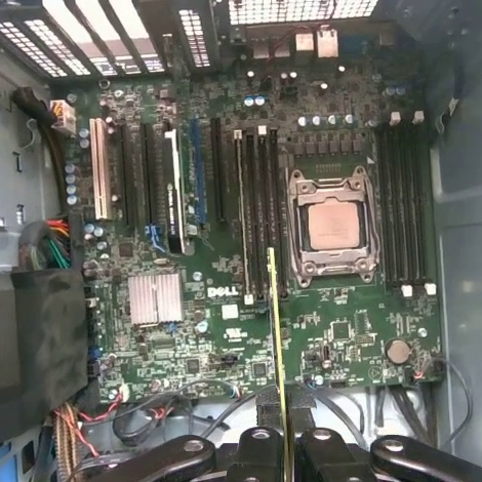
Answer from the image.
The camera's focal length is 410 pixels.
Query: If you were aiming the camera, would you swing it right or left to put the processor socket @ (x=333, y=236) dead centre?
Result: Right
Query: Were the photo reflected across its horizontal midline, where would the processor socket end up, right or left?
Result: Right
